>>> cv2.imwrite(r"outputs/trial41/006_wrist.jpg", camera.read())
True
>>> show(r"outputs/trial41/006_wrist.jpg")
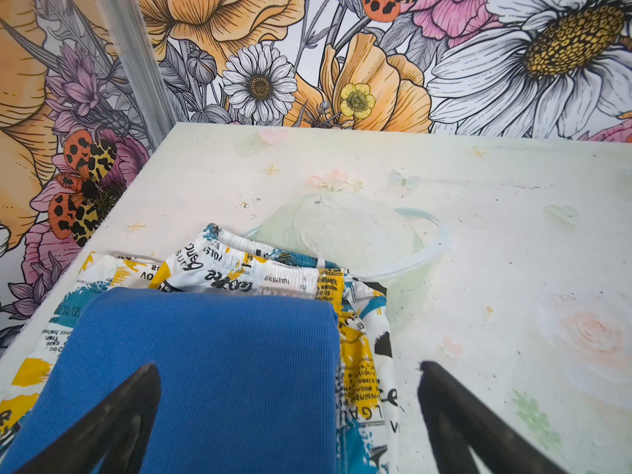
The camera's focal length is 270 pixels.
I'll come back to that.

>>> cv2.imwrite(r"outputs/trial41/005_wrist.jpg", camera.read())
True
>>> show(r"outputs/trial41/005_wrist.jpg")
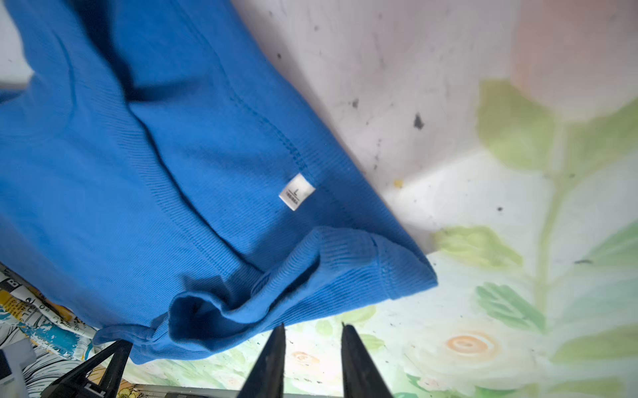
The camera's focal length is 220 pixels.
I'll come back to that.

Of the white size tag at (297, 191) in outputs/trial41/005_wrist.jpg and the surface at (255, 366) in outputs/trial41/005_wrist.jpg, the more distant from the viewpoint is the white size tag at (297, 191) in outputs/trial41/005_wrist.jpg.
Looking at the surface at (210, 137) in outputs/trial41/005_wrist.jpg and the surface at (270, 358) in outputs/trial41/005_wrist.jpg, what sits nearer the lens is the surface at (270, 358) in outputs/trial41/005_wrist.jpg.
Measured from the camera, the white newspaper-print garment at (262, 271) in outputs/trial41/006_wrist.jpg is 0.240 m away.
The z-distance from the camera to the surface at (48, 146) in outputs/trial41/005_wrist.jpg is 0.149 m.
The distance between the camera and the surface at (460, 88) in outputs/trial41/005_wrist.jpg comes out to 0.080 m.
